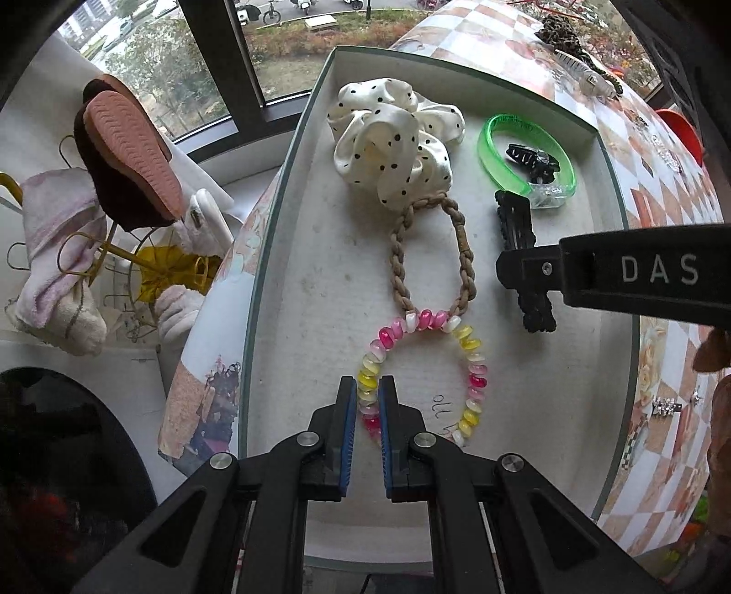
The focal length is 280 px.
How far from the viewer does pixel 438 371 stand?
0.434ft

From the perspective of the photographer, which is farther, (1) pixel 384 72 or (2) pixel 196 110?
(2) pixel 196 110

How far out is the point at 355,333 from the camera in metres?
0.134

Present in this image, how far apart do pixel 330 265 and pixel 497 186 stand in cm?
11.2

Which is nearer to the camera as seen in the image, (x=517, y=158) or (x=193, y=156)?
(x=517, y=158)

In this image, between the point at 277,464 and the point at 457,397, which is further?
the point at 457,397

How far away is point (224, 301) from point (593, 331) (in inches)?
9.09

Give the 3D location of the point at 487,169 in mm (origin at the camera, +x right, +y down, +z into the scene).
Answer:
(73, -87, 146)

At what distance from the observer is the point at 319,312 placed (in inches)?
5.28

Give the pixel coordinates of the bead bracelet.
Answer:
[423, 375]

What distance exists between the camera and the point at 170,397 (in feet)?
0.451

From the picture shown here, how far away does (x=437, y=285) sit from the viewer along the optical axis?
0.137 meters

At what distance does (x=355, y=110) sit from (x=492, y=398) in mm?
162

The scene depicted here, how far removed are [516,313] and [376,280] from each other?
7.9cm

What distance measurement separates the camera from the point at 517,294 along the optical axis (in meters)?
0.140

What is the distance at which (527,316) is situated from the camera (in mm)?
128

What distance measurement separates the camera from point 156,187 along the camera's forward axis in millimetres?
261

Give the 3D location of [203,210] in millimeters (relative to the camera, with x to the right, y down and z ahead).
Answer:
(-334, -206, 474)
